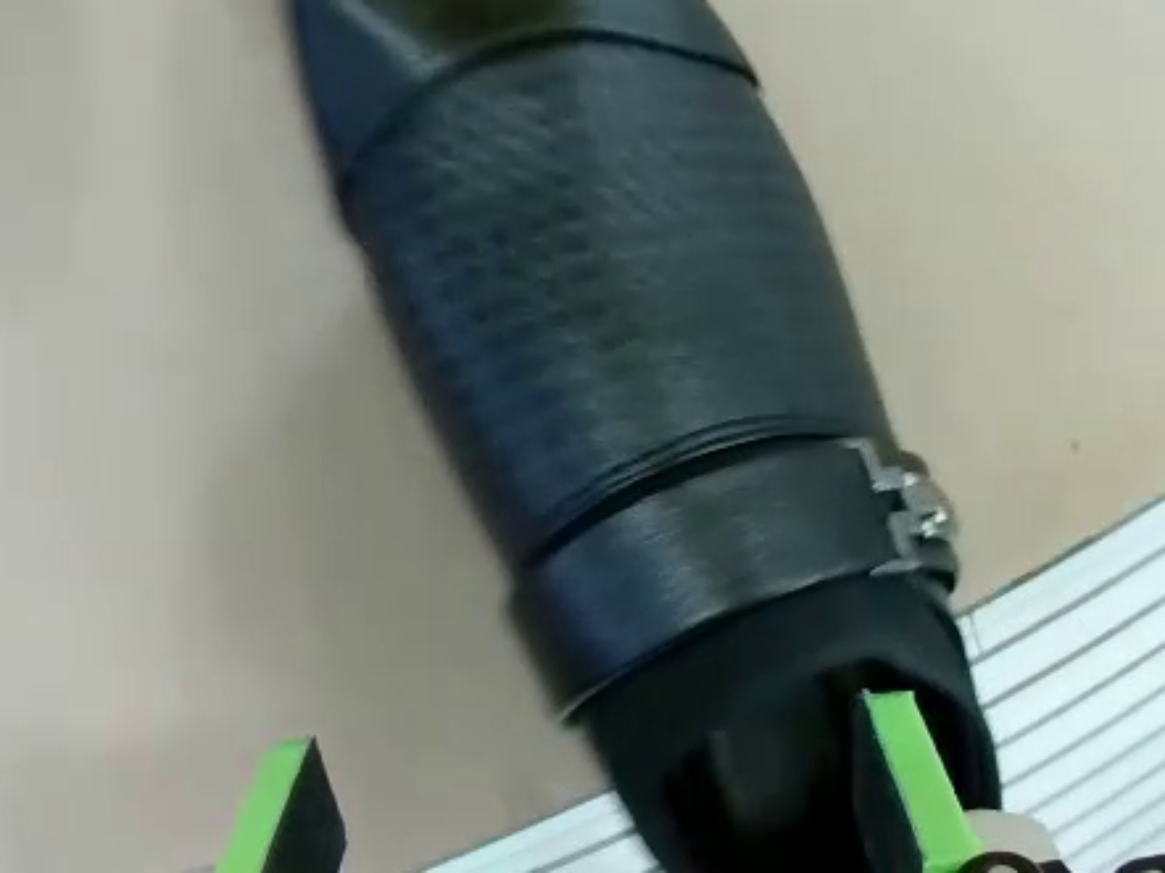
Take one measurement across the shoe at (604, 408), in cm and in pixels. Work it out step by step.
Physical size ≈ 7.6 cm
Edge pixels: (458, 474), (848, 301)
Size in pixels = √((848 − 458)² + (474 − 301)²) = 427 px
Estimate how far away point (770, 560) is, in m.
0.136
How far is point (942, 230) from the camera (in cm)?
21.3
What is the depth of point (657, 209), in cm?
15.3
